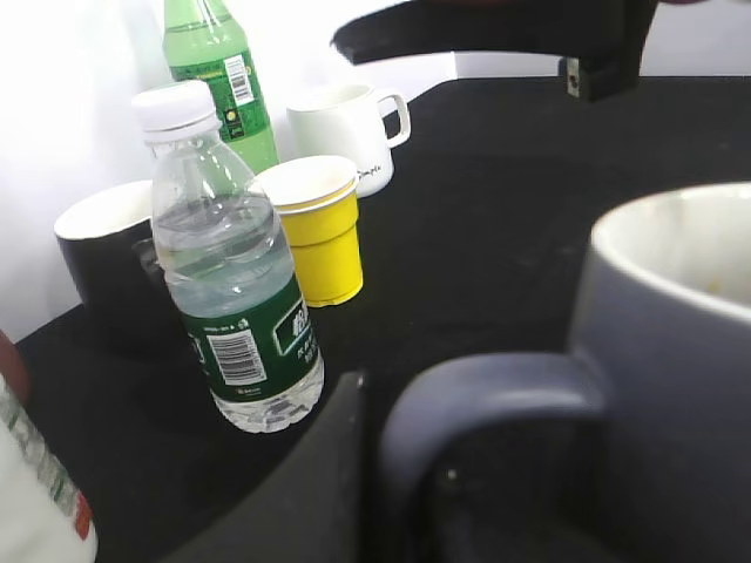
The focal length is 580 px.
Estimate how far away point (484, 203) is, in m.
0.48
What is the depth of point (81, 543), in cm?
23.9
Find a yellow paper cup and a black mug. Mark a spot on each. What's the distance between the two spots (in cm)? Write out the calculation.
Yellow paper cup: at (317, 229), depth ≈ 35.8 cm
Black mug: at (106, 258), depth ≈ 34.3 cm
Gap in the image plane ≈ 12.4 cm
Depth gap = 35.8 − 34.3 = 1.5 cm
Straight-line distance = √(gap in the image plane² + depth gap²) = √(12.4² + 1.5²) = 12.5 cm
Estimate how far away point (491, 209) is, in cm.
46.8
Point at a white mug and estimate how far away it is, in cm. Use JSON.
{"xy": [346, 134], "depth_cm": 52.2}
